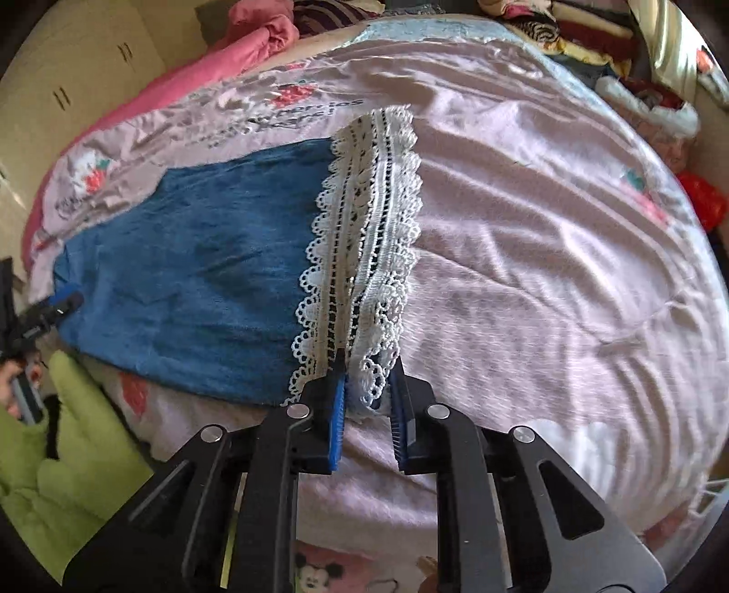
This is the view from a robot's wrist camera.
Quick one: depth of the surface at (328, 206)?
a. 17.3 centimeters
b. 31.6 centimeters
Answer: a
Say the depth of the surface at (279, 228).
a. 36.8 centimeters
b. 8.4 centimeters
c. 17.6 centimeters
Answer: c
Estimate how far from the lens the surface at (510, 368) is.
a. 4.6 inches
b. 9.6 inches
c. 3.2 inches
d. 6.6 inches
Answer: a
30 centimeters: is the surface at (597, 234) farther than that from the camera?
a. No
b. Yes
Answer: a
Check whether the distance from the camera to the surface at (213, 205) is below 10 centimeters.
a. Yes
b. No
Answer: b
